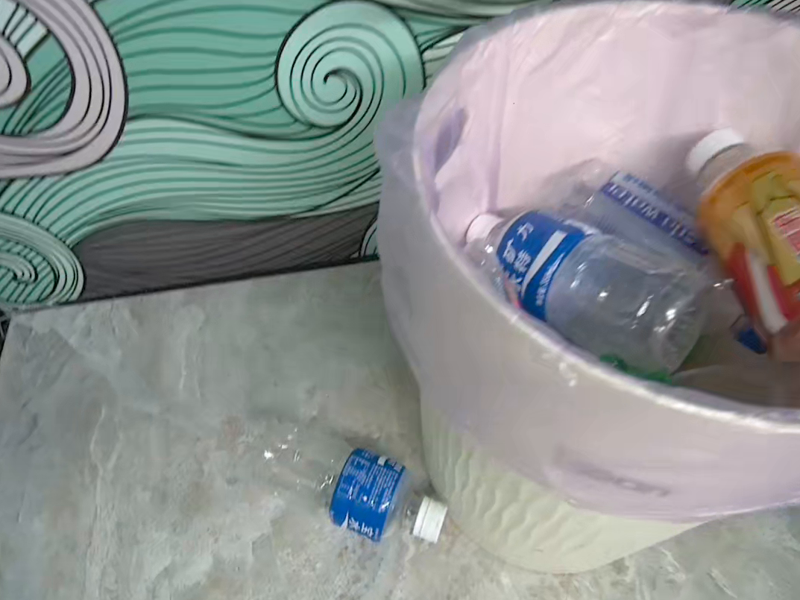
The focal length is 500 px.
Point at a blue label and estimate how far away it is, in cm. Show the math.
Location: (363, 499)
Edge pixels: (336, 482), (394, 504)
Apparent size = sqrt((394 - 336)**2 + (504 - 482)**2) = 62 px
Real size ~ 4.8 cm
Depth = focal length * real size / apparent size = 500 * 4.8 / 62 = 38.7 cm
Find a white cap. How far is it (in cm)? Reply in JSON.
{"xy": [721, 139], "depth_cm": 31.9}
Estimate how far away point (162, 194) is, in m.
0.521
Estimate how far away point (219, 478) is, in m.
0.471
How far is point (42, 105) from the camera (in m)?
0.434
